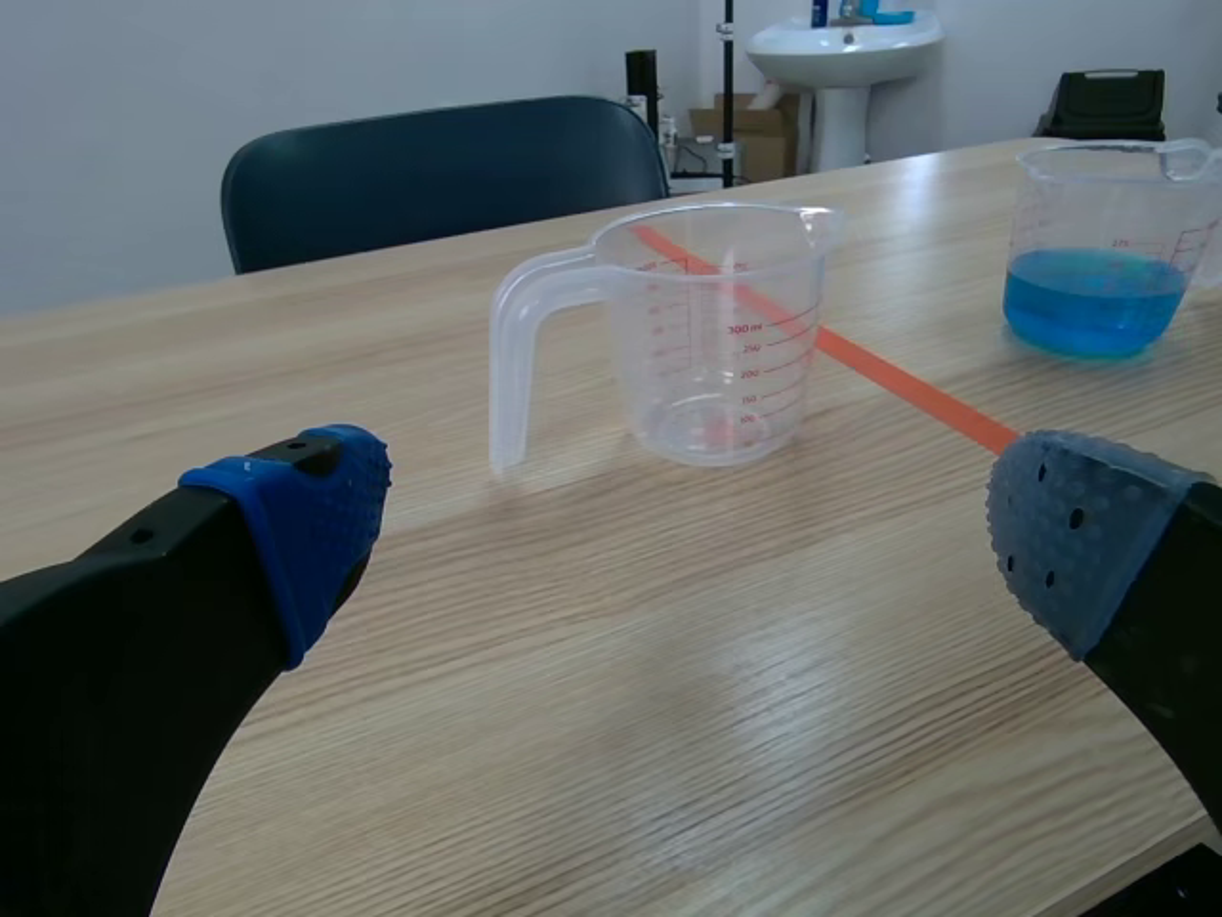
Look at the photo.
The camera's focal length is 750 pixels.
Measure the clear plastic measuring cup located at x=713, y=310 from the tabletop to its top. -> 9 cm.
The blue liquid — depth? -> 36 cm.
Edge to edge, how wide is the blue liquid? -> 5 cm.
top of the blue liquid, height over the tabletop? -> 5 cm.
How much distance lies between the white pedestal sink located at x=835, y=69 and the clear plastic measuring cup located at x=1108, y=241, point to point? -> 202 cm.
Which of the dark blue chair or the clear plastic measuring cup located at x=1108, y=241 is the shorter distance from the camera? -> The clear plastic measuring cup.
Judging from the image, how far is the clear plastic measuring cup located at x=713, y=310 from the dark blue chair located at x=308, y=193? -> 56 cm.
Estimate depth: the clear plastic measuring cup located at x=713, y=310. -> 26 cm.
